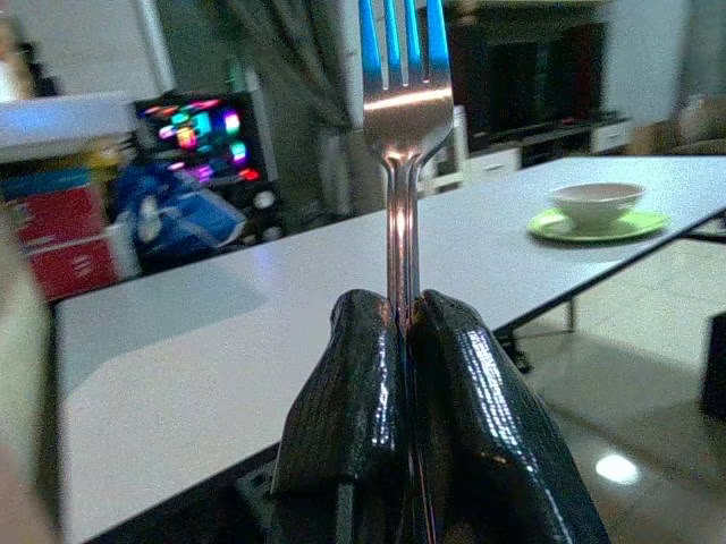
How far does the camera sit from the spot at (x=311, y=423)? 6.4cm
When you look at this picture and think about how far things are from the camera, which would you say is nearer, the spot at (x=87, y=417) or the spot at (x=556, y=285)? The spot at (x=87, y=417)
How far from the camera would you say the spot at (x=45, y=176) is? 84.2cm
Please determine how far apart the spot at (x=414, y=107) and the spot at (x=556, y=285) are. 53.2cm
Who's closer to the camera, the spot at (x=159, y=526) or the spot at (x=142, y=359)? The spot at (x=159, y=526)
